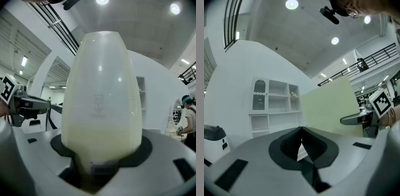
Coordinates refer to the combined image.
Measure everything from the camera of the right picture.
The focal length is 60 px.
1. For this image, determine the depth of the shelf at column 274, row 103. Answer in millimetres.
Roughly 1125 millimetres.
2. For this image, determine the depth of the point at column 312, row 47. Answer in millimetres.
Roughly 3618 millimetres.
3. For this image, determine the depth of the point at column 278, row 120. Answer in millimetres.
Roughly 1084 millimetres.
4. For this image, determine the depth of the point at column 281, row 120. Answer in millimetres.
Roughly 1119 millimetres.
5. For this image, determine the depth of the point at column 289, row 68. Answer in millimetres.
Roughly 1726 millimetres.
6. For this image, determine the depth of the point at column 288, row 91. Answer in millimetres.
Roughly 1159 millimetres.
